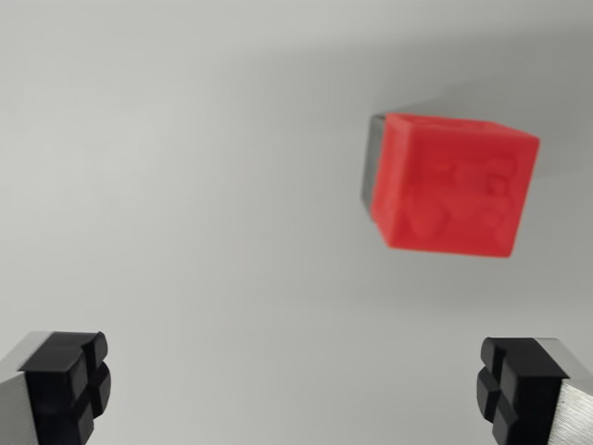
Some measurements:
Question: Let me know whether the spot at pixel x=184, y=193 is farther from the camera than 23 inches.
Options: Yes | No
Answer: No

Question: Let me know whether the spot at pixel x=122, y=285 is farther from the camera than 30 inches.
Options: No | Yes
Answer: No

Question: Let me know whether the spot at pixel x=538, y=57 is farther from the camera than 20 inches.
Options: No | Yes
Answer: No

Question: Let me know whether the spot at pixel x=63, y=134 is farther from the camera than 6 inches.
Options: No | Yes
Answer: Yes

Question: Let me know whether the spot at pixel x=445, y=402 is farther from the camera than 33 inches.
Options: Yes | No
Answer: No

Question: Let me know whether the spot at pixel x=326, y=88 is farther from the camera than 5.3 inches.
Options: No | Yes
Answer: Yes

